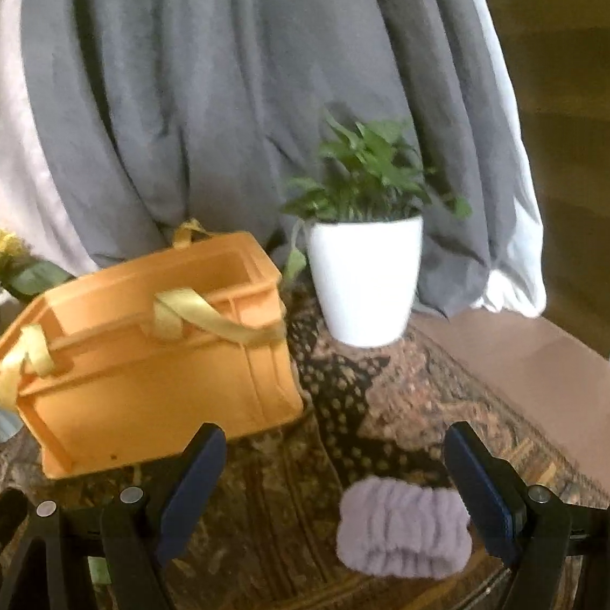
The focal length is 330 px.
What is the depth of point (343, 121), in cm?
36.4
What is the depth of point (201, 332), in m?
0.22
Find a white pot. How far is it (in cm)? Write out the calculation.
Pixel: (365, 283)
Edges: (315, 287), (417, 280)
Apparent size = √((417 − 315)² + (287 − 280)²) = 102 px
Actual size ≈ 12.1 cm
Distance from the camera = focal length × actual size ÷ apparent size = 330 × 12.1 ÷ 102 = 39.1 cm
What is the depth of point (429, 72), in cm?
29.2
